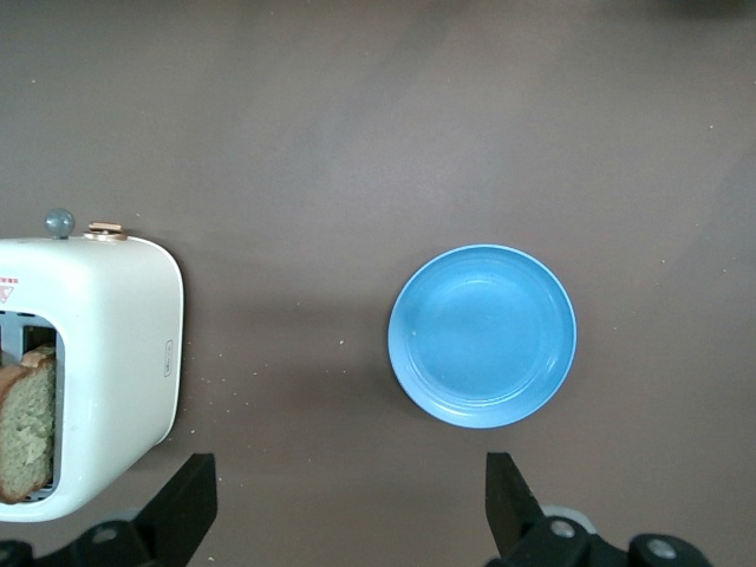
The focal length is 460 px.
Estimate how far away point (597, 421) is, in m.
0.521
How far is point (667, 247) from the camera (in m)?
0.498
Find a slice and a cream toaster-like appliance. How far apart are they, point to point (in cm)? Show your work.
Slice: pixel (27, 384), depth ≈ 32.8 cm
Cream toaster-like appliance: pixel (98, 294), depth ≈ 34.8 cm
Offset across the image ≈ 7.6 cm
Depth offset = 34.8 - 32.8 = 2.0 cm
Distance = √(offset across the image² + depth offset²) = √(7.6² + 2.0²) = 7.9 cm
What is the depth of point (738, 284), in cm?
50.4
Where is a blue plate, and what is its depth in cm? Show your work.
Position in the image: (484, 330)
Edges: (389, 336), (575, 336)
Apparent size = 575 - 389 = 186 px
Actual size ≈ 19.8 cm
Distance from the camera = focal length · actual size / apparent size = 460 · 19.8 / 186 = 49.0 cm
